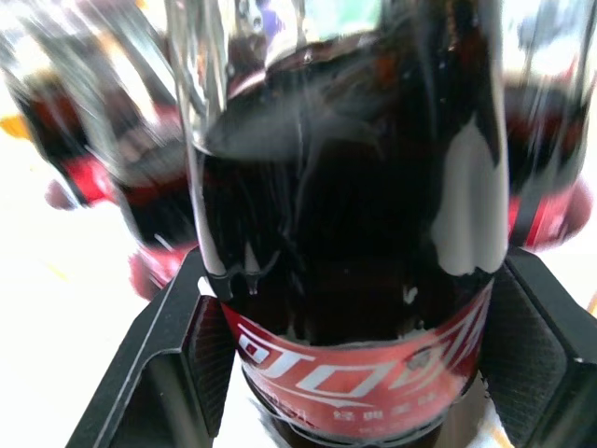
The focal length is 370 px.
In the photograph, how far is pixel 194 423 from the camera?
63 millimetres

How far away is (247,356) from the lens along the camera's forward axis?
6.6cm

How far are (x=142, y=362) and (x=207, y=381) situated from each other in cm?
1.2

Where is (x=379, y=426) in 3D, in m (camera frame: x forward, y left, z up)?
(0.063, -0.015, -0.035)

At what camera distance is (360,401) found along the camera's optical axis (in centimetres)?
6.0

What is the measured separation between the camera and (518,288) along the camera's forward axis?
0.07 metres

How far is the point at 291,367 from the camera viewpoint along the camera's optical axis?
0.197 ft

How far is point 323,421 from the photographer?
64mm

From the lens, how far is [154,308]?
65mm

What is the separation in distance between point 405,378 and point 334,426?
16 mm

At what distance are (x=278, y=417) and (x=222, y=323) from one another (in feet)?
0.07

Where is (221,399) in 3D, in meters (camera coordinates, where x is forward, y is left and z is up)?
(0.068, 0.013, -0.033)

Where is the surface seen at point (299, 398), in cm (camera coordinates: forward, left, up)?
(6.4, -0.1, -3.0)

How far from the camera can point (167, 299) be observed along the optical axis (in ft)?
0.22

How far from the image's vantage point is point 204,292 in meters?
0.07

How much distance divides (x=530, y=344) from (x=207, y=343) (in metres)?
0.06
